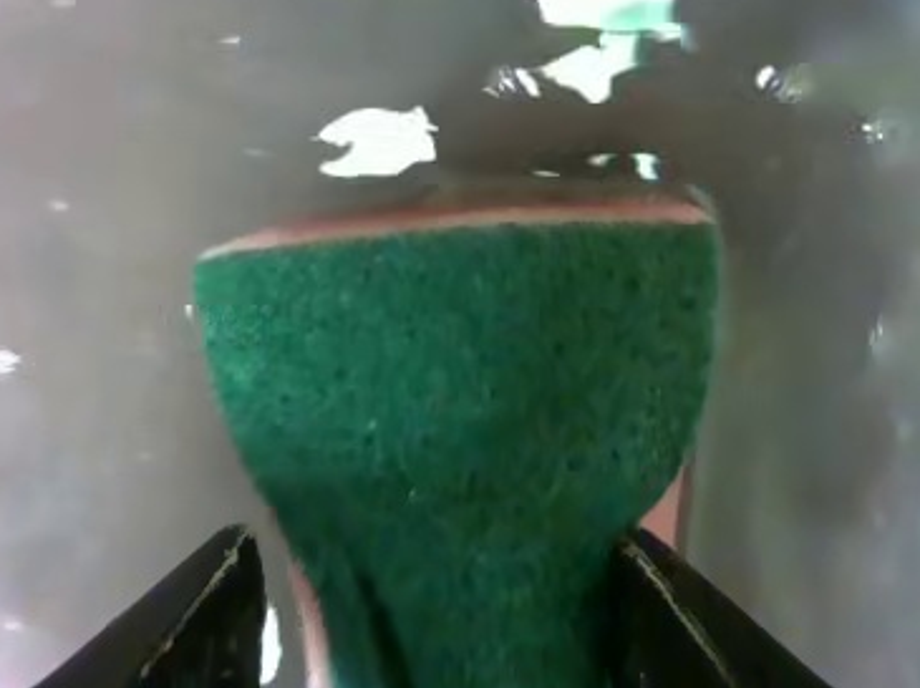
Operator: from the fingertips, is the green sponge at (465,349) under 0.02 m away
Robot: no
